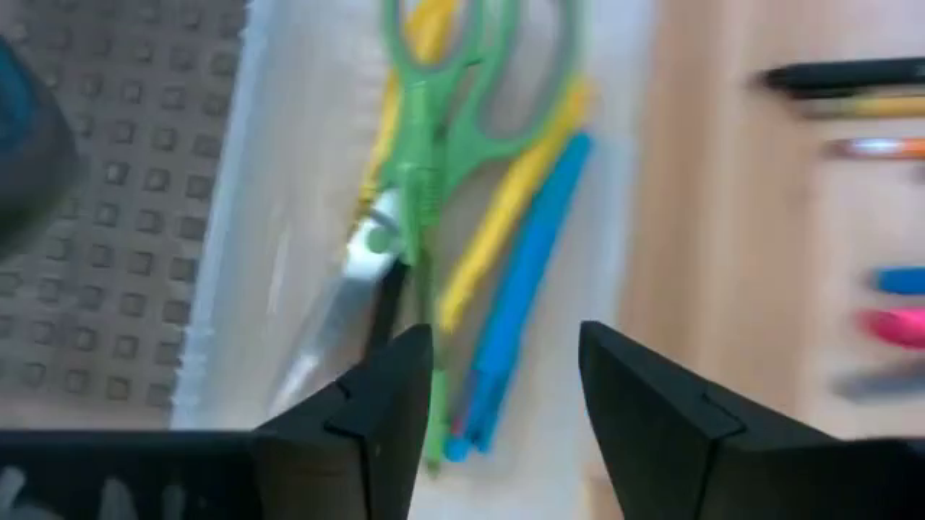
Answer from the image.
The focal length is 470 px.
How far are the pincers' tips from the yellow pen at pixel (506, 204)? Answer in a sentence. The gap between the jaw tips and the yellow pen at pixel (506, 204) is about 8.0 centimetres.
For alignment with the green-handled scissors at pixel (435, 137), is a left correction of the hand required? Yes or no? yes
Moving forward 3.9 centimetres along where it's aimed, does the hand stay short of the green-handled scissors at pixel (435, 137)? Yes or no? yes
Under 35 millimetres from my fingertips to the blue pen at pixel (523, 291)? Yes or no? no
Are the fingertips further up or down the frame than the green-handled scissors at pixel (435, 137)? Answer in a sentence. The fingertips are further down in the frame.
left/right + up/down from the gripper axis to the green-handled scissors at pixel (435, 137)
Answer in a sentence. The in-plane displacement from the gripper axis to the green-handled scissors at pixel (435, 137) amounts to 2.1 centimetres to the left and 4.1 centimetres up.
